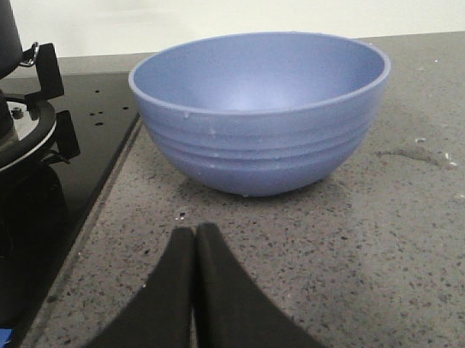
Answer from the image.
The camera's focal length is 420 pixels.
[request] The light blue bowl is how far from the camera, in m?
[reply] ~0.189 m.
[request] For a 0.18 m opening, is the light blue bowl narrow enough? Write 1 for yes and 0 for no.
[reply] 1
